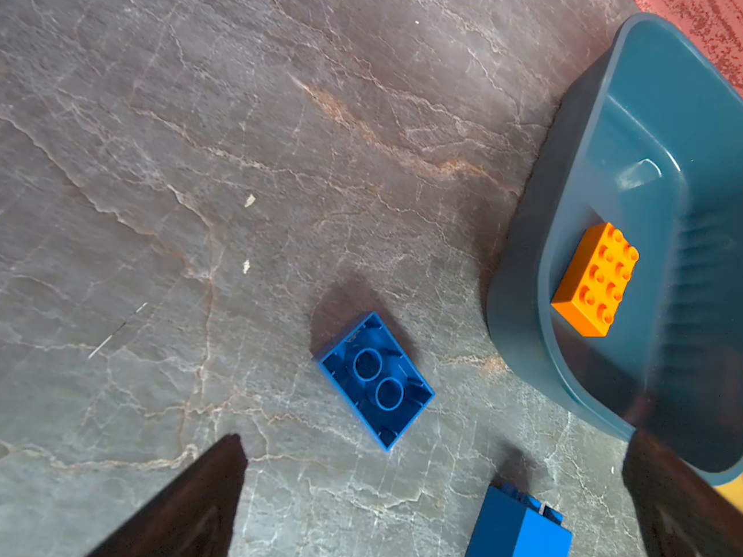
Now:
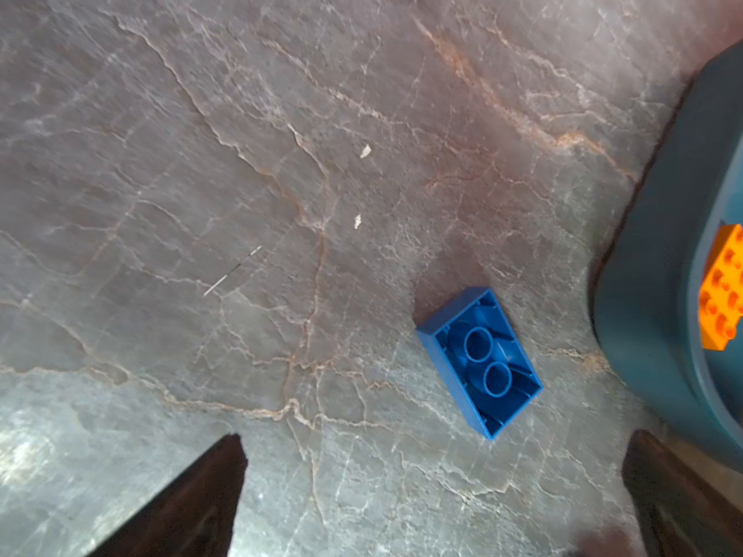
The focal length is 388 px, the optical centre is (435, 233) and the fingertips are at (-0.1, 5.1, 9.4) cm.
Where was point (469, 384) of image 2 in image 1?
[365, 402]
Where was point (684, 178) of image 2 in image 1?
[545, 190]
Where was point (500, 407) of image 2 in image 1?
[396, 419]
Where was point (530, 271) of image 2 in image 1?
[424, 289]
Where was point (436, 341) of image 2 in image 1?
[324, 367]
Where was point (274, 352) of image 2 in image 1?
[167, 402]
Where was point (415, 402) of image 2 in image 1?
[318, 429]
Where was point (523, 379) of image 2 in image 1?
[416, 390]
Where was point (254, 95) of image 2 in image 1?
[131, 162]
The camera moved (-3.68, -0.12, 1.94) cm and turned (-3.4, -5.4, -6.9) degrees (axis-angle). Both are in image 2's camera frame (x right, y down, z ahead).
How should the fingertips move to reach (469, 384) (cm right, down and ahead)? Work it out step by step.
Match in image 1: (365, 402)
Lens distortion: small
Corrected for the turn = (365, 402) rotated by (3.4, 5.4, 6.9) degrees = (386, 366)
Shift in x = 386 − 469 = -83 px
Pixels from centre = 386 − 435 = -49 px
Depth = (focal length × move right − pixels from centre × move ahead) ÷ shift = (388 × (-3.68) − (-49) × 1.94) ÷ (-83) = (-1427.84 − (-95.06)) ÷ (-83) = -1332.78 ÷ (-83) = 16.1 cm
Right of the camera ≈ 1.4 cm
Down from the camera ≈ 5.8 cm
From the fingertips = (right, down, depth) − fingertips = (1.4, 5.8, 16.1) − (-0.1, 5.1, 9.4) = (1.5, 0.7, 6.7) cm
If I closed now, would that point be between the fingertips? no
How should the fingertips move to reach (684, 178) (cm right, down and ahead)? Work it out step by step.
Match in image 1: (545, 190)
Lens distortion: small
Corrected for the turn = (545, 190) rotated by (3.4, 5.4, 6.9) degrees = (593, 181)
Shift in x = 593 − 684 = -91 px
Pixels from centre = 593 − 435 = 158 px
Depth = (focal length × move right − pixels from centre × move ahead) ÷ shift = (388 × (-3.68) − 158 × 1.94) ÷ (-91) = (-1427.84 − 306.52) ÷ (-91) = -1734.36 ÷ (-91) = 19.1 cm
Right of the camera ≈ 12.3 cm
Down from the camera ≈ -2.5 cm
From the fingertips = (right, down, depth) − fingertips = (12.3, -2.5, 19.1) − (-0.1, 5.1, 9.4) = (12.4, -7.6, 9.7) cm
If I closed now, would that point be between the fingertips? no
